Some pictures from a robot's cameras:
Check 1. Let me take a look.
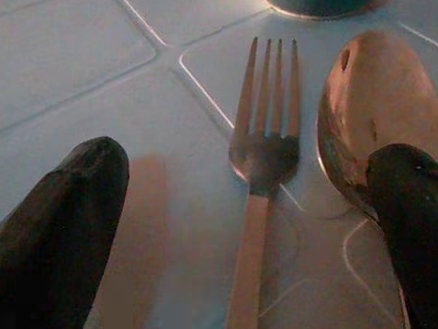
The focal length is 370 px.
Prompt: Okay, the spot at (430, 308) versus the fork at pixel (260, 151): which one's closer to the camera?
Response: spot at (430, 308)

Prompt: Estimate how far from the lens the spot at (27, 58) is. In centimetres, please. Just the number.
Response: 15.5

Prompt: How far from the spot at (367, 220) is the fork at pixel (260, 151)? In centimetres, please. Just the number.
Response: 3.8

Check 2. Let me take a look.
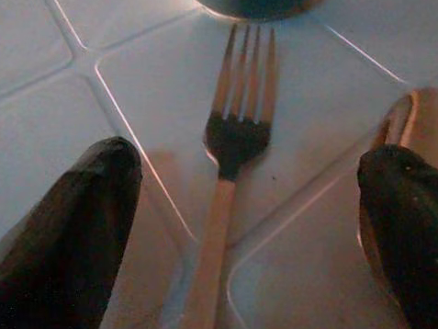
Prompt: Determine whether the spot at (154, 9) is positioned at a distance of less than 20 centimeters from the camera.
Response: yep

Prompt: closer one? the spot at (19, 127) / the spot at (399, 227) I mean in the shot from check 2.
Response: spot at (399, 227)

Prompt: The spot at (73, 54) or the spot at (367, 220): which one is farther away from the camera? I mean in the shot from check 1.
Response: spot at (73, 54)

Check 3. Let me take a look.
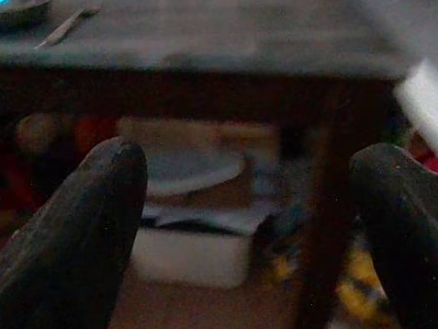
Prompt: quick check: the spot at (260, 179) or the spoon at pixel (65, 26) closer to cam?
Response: spoon at pixel (65, 26)

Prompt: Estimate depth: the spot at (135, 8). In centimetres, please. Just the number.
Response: 53.0

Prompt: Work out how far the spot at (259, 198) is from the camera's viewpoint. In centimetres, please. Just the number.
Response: 84.7

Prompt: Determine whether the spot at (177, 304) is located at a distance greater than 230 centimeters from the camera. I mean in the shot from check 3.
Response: nope

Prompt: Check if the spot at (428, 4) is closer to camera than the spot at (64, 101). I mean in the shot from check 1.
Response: nope

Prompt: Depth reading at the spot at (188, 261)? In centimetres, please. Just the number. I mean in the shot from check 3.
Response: 92.7

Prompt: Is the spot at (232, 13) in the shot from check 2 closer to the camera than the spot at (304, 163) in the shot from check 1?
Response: nope

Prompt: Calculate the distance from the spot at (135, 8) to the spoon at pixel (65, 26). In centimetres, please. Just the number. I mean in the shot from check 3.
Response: 11.8

